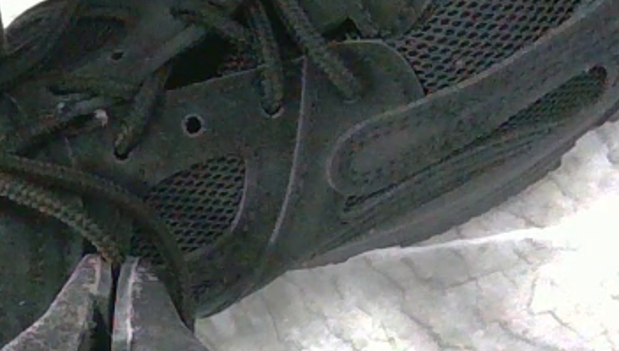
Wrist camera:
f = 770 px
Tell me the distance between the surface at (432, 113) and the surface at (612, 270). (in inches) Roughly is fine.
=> Somewhere around 3 inches.
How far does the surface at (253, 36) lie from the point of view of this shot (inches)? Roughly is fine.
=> 6 inches.
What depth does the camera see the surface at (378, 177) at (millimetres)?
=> Looks like 161 millimetres.
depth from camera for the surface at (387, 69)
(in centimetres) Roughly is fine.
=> Somewhere near 15 centimetres.
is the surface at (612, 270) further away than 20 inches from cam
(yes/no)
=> no
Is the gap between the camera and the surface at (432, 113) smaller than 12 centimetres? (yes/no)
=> no
